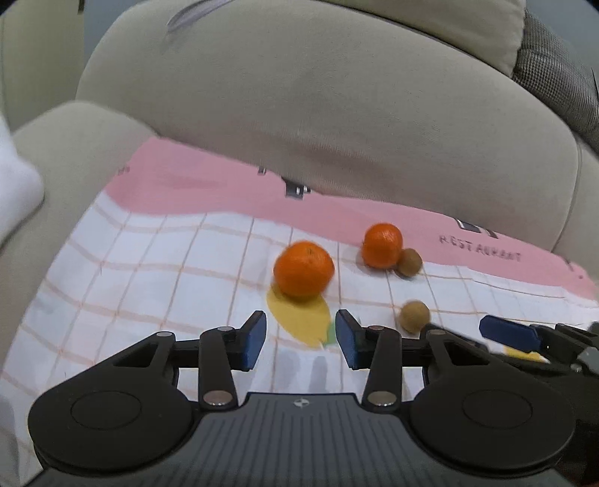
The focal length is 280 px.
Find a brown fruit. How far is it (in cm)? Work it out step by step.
Location: (410, 262)
Edges: (404, 277), (415, 250)
Apparent size = √((415 − 404)² + (277 − 250)²) = 29 px
Physical size ≈ 2.9 cm
Distance = focal length × physical size ÷ apparent size = 280 × 2.9 ÷ 29 = 28.0 cm
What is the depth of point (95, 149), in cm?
26.8
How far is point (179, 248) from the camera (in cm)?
23.4
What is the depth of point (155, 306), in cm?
19.5
